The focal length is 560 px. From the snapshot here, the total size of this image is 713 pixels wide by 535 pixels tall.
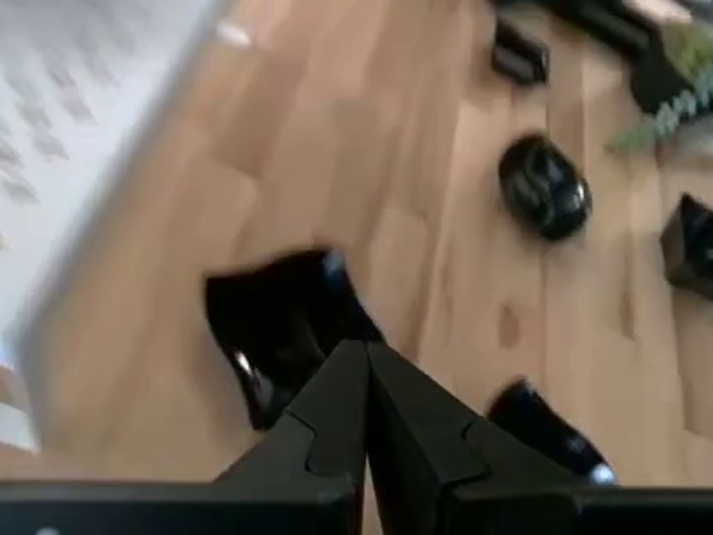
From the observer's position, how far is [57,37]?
0.163 m

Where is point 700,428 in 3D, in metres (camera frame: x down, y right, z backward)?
(0.121, 0.256, -0.428)

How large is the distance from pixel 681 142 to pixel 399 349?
1.469ft

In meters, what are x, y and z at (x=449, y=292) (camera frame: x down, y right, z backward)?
(0.017, 0.063, -0.387)

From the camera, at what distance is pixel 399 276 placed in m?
0.375

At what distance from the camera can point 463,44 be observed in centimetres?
53.1

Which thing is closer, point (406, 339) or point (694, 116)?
point (406, 339)

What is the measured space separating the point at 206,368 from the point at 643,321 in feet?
1.146

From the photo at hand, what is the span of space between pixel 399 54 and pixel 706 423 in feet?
1.247

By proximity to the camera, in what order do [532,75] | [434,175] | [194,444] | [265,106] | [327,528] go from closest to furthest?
1. [327,528]
2. [194,444]
3. [265,106]
4. [434,175]
5. [532,75]

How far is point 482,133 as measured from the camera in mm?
482

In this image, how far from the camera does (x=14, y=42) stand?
156mm

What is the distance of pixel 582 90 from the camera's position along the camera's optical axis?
58.0 centimetres

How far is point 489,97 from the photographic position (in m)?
0.509

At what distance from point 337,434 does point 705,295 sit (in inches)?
21.00

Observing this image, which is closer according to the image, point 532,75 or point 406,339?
point 406,339

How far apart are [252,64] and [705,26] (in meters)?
0.457

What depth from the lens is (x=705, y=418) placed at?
43.6cm

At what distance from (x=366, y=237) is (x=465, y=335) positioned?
92 millimetres

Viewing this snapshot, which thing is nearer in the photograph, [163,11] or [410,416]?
[410,416]

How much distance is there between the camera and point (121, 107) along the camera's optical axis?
16.1 cm

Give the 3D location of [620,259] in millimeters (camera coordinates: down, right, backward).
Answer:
(-6, 220, -481)

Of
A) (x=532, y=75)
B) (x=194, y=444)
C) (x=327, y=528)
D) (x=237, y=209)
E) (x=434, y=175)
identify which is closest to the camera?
(x=327, y=528)
